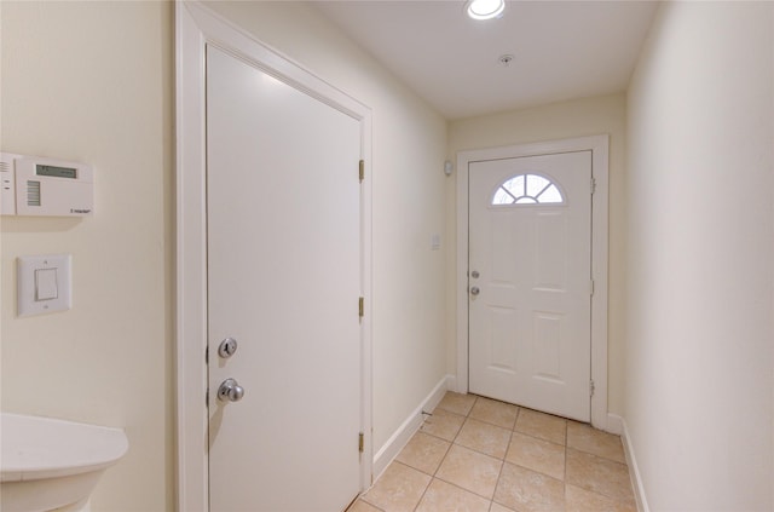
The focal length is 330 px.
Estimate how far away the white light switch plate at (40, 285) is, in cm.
70.9
